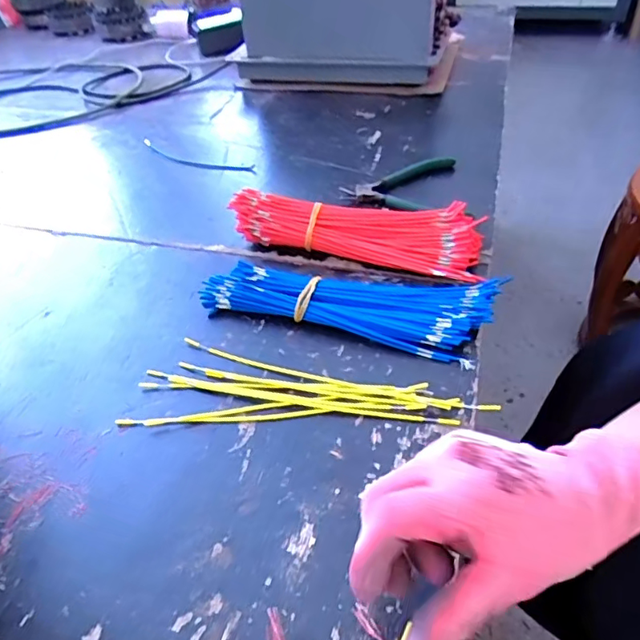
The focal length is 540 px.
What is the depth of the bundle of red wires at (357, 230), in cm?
54.5
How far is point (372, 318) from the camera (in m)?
0.464
